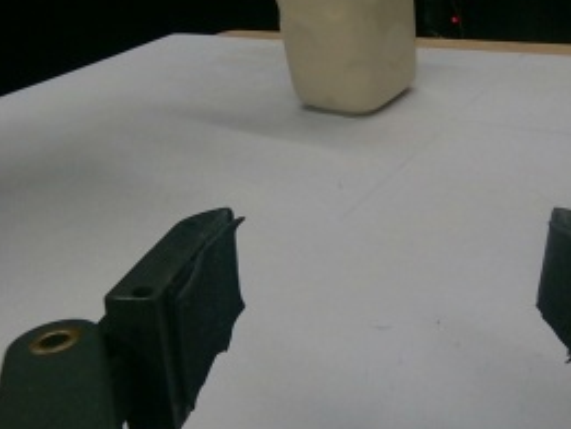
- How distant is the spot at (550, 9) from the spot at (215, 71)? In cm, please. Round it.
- 138 centimetres
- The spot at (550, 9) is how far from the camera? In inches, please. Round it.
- 56 inches
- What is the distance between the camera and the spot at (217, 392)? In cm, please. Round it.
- 17 centimetres
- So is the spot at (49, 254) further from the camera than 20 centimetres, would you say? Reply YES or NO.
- YES
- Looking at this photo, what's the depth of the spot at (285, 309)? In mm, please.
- 200 millimetres
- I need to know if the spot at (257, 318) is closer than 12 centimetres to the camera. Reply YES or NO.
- NO
